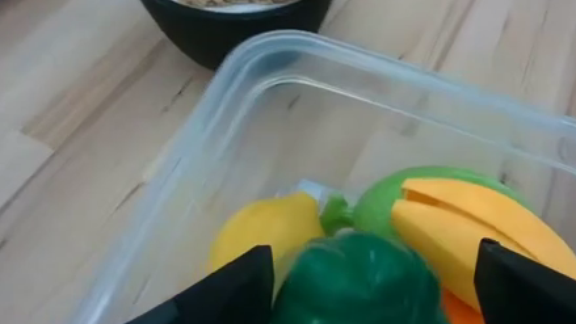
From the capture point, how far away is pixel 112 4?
26.7 cm

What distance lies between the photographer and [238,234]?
150mm

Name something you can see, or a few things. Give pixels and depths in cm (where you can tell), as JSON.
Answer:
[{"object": "dark green vegetable", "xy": [360, 308], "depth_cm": 9.5}, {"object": "clear tupperware", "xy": [459, 92]}]

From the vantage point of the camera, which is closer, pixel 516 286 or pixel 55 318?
pixel 516 286

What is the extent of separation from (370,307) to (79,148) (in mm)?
174

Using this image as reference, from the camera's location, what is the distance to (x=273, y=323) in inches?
3.98

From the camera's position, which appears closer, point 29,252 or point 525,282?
point 525,282

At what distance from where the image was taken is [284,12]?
0.610 feet

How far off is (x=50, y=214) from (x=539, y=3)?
0.320 metres

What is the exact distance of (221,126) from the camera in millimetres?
144

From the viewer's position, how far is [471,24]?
0.881ft

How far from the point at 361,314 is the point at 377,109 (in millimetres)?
155

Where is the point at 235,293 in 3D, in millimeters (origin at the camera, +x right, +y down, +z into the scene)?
(-9, 24, 78)

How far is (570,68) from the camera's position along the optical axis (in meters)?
0.251

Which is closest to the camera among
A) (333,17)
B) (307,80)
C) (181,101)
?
(307,80)

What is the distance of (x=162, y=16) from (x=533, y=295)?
7.28 inches

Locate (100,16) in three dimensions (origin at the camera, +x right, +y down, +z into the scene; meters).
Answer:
(-0.107, -0.083, 0.262)

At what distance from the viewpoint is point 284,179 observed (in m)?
0.209
